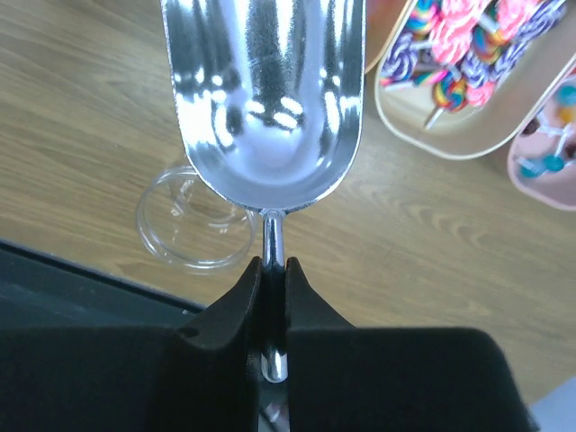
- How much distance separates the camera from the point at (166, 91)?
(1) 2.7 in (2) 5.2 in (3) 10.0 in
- (3)
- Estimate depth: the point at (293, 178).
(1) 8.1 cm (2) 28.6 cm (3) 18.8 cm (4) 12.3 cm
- (4)
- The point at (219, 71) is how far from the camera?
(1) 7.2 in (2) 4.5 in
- (2)
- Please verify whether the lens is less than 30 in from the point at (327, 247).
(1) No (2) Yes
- (2)
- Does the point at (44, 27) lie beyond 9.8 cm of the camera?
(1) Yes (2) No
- (1)
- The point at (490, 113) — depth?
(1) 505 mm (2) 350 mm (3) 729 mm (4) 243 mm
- (4)
